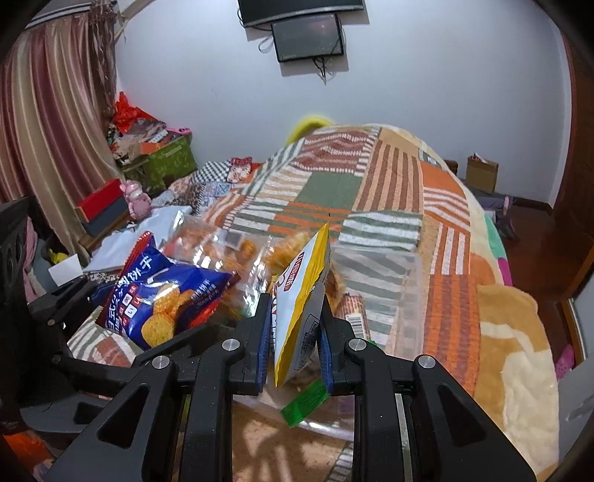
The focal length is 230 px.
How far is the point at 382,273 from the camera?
0.28 m

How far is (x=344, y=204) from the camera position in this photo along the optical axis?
1.294 ft

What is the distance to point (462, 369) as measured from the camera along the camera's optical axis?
14.4 centimetres

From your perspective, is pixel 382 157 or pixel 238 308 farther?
pixel 382 157

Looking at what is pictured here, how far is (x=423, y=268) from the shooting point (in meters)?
0.27

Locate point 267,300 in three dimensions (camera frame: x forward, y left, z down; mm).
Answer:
(105, 11, 25)

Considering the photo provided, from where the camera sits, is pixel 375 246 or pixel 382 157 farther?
pixel 382 157

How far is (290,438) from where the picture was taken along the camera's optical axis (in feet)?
0.45

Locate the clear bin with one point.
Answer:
(408, 282)

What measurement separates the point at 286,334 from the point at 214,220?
39.2 centimetres

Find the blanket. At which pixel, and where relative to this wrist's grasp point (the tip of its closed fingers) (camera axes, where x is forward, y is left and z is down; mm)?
(483,297), offset (73, -236, 26)

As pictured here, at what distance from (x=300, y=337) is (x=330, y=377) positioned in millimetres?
21

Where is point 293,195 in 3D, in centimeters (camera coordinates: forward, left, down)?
(43.9, -0.7, -9.7)

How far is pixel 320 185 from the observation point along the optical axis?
0.44 metres

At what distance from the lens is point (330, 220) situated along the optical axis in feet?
1.21

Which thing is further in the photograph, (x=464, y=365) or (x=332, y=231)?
(x=332, y=231)

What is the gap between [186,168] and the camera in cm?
158.7

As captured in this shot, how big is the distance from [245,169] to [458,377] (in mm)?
999

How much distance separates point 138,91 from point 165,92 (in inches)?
13.42

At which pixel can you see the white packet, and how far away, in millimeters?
[303, 297], 81 millimeters
